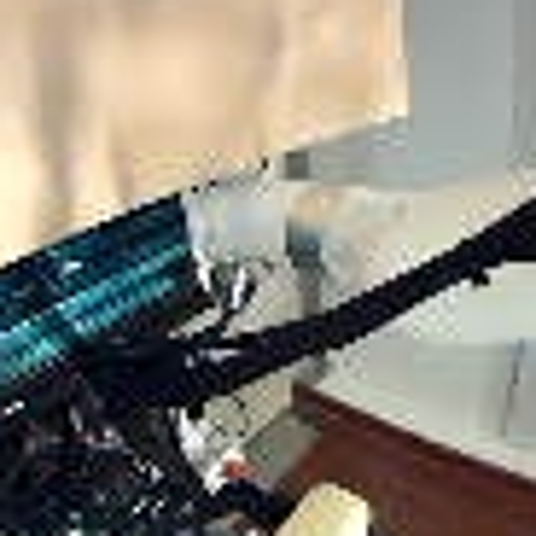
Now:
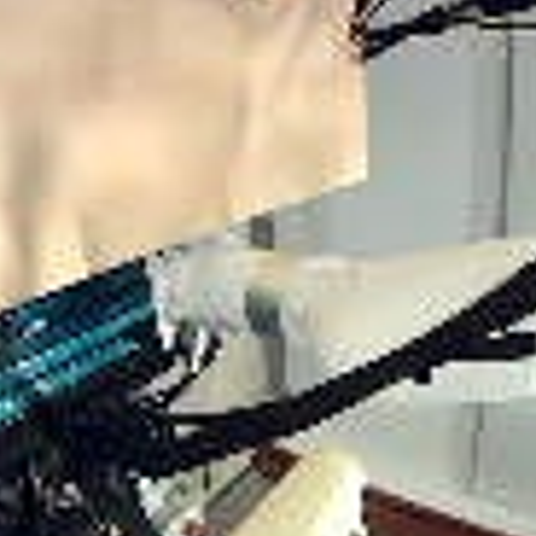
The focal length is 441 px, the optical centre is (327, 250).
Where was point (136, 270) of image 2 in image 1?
[171, 206]
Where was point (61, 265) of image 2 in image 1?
[92, 200]
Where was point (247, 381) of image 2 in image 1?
[287, 312]
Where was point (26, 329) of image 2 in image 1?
[59, 270]
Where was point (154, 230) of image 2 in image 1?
[187, 162]
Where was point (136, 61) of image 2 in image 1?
out of view
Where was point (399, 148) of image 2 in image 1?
[441, 83]
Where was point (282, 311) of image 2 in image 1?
[322, 246]
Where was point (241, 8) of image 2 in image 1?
out of view
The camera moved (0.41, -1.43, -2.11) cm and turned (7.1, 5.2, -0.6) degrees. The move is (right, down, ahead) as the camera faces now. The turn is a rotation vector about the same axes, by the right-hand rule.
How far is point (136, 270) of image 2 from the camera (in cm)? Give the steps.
In image 1: (171, 206)
Lens distortion: too large to triangulate
Depth by eye ≈ 44.4 cm
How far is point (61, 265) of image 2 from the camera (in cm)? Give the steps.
In image 1: (92, 200)
Lens distortion: too large to triangulate
Depth by eye ≈ 33.1 cm
